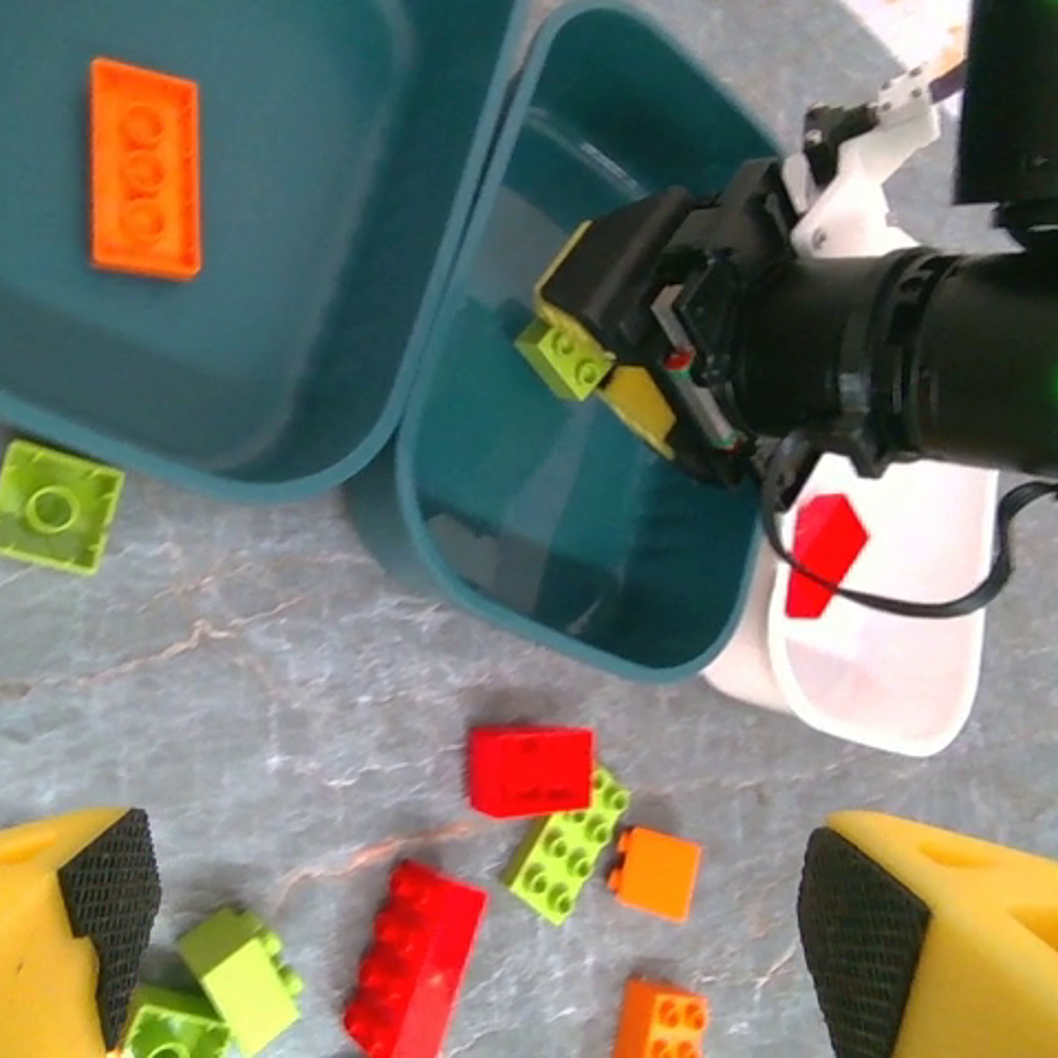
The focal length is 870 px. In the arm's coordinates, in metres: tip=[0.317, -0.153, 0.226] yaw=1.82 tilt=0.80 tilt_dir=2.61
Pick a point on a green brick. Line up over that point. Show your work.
Green brick: pixel (230, 948)
Spot straight below the gripper: (81, 693)
Gap right in the picture ≈ 0.039 m
Gap up in the picture ≈ -0.077 m
Picture right, in the arm's axes = (cos(yaw), sin(yaw)) = (cos(1.82), sin(1.82)) = (-0.247, 0.969)
Picture up, in the arm's axes = (-sin(yaw), cos(yaw)) = (-0.969, -0.247)
Move = gap right · picture right + gap up · picture up = 0.039 · (-0.247, 0.969) + (-0.077) · (-0.969, -0.247) = (0.065, 0.057) m
Target = tip + move = (0.317, -0.153) + (0.065, 0.057) = (0.382, -0.096) m
Distance to move = √(0.065² + 0.057²) = 0.086 m
Lined up before the move (within 0.02 m)? 0.086 ≥ 0.02, so no
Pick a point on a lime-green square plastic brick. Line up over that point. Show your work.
Lime-green square plastic brick: pixel (54, 497)
Spot straight below the gripper: (81, 693)
Gap right in the picture ≈ -0.012 m
Gap up in the picture ≈ 0.060 m
Picture right, in the arm's axes = (cos(yaw), sin(yaw)) = (cos(1.82), sin(1.82)) = (-0.247, 0.969)
Picture up, in the arm's axes = (-sin(yaw), cos(yaw)) = (-0.969, -0.247)
Move = gap right · picture right + gap up · picture up = -0.012 · (-0.247, 0.969) + 0.060 · (-0.969, -0.247) = (-0.055, -0.026) m
Target = tip + move = (0.317, -0.153) + (-0.055, -0.026) = (0.262, -0.179) m
Distance to move = √((-0.055)² + (-0.026)²) = 0.061 m
Lined up before the move (within 0.02 m)? 0.061 ≥ 0.02, so no
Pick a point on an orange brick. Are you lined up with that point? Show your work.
Orange brick: pixel (657, 871)
Spot straight below the gripper: (81, 693)
Gap right in the picture ≈ 0.226 m
Gap up in the picture ≈ -0.088 m
Picture right, in the arm's axes = (cos(yaw), sin(yaw)) = (cos(1.82), sin(1.82)) = (-0.247, 0.969)
Picture up, in the arm's axes = (-sin(yaw), cos(yaw)) = (-0.969, -0.247)
Move = gap right · picture right + gap up · picture up = 0.226 · (-0.247, 0.969) + (-0.088) · (-0.969, -0.247) = (0.029, 0.241) m
Target = tip + move = (0.317, -0.153) + (0.029, 0.241) = (0.346, 0.088) m
Distance to move = √(0.029² + 0.241²) = 0.243 m
Lined up (within 0.02 m)? 0.243 ≥ 0.02, so no
